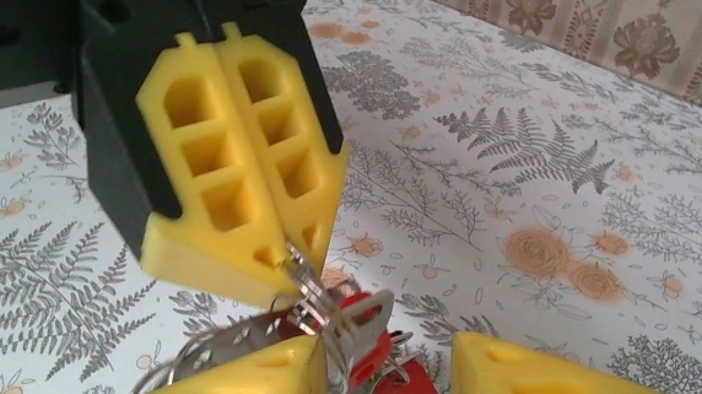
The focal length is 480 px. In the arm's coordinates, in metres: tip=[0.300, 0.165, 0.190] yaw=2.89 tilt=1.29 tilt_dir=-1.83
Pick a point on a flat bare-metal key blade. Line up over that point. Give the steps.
Flat bare-metal key blade: pixel (356, 323)
Spot straight below the gripper: below the picture
Offset right in the picture ≈ -0.008 m
Offset up in the picture ≈ 0.022 m
Picture right, in the arm's axes = (cos(yaw), sin(yaw)) = (cos(2.89), sin(2.89)) = (-0.969, 0.249)
Picture up, in the arm's axes = (-sin(yaw), cos(yaw)) = (-0.249, -0.969)
Move = offset right × picture right + offset up × picture up = -0.008 × (-0.969, 0.249) + 0.022 × (-0.249, -0.969) = (0.002, -0.023) m
Target = tip + move = (0.300, 0.165) + (0.002, -0.023) = (0.302, 0.142) m
Length of the move = √(0.002² + (-0.023)²) = 0.023 m
Lined up to begin with (within 0.02 m)? 0.023 ≥ 0.02, so no
